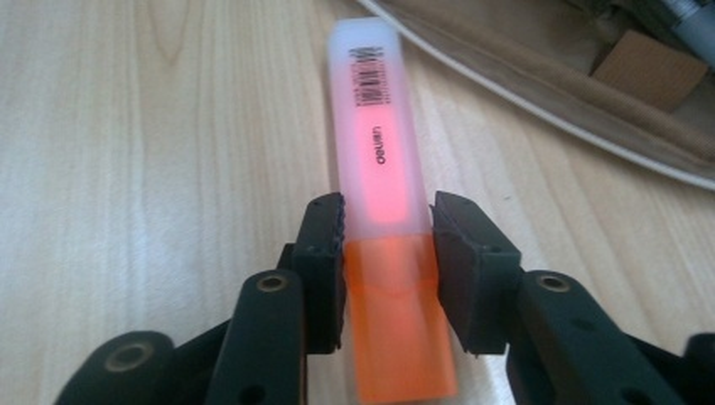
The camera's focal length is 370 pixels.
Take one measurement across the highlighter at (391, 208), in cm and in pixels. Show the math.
True size: about 2.0 cm
Endpoints: (346, 214), (428, 204)
Apparent size = sqrt((428 - 346)^2 + (214 - 204)^2) = 83 px
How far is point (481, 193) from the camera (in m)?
0.118
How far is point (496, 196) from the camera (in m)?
0.118
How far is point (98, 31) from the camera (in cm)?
14.5
